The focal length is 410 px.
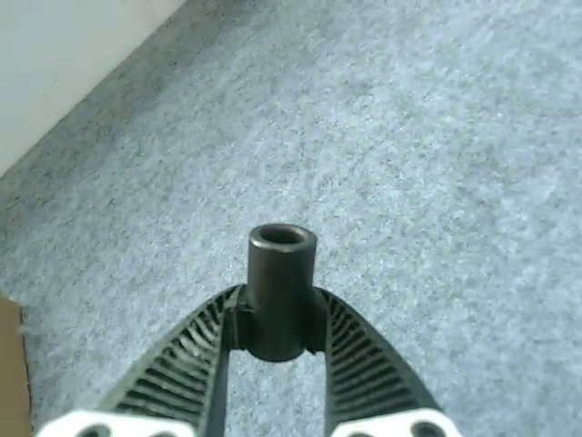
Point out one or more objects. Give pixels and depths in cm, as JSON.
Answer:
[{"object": "sleeve", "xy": [280, 274], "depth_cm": 10.3}]

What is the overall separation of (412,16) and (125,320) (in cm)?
26.0

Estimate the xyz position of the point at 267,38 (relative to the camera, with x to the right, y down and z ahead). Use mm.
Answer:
(-27, -144, 329)

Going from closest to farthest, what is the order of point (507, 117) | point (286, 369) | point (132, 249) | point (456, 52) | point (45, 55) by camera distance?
point (286, 369), point (507, 117), point (456, 52), point (132, 249), point (45, 55)

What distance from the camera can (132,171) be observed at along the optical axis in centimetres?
30.8

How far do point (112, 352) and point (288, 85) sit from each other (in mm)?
201

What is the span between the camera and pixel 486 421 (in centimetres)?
14.2

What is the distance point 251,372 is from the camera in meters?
0.185

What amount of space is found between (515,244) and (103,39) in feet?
1.322

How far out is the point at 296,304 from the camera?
0.107 metres

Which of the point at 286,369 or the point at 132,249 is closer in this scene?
the point at 286,369

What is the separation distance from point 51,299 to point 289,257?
0.771 ft

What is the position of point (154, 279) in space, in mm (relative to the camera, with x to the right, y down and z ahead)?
(-86, 35, 240)

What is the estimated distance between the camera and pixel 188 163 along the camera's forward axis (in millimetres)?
285

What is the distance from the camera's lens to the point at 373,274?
0.613ft

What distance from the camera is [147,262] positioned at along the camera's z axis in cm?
24.9

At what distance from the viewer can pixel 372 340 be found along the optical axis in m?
0.097

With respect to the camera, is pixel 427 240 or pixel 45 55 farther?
pixel 45 55
